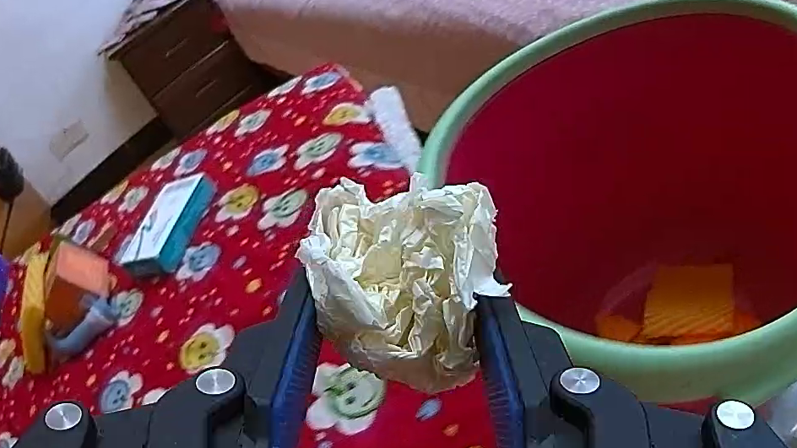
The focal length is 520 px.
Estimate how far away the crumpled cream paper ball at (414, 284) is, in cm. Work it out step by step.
Real span ~ 3.7 cm
Opposite edges: (311, 293), (495, 278)
Span in the image = sqrt((495 - 311)**2 + (293 - 278)**2) = 185 px
Distance from the camera = focal length * real span / span in the image = 520 * 3.7 / 185 = 10.4 cm
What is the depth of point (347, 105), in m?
0.421
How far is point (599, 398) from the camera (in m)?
0.070
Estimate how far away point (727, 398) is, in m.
0.143
